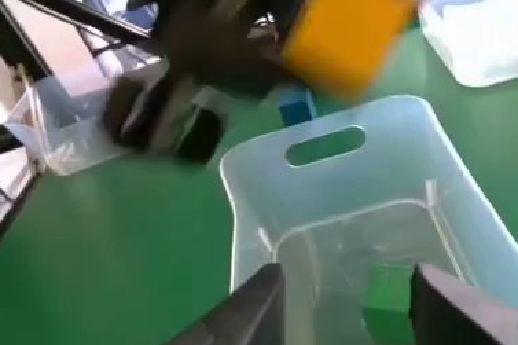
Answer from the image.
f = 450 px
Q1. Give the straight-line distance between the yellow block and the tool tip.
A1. 8.0 centimeters

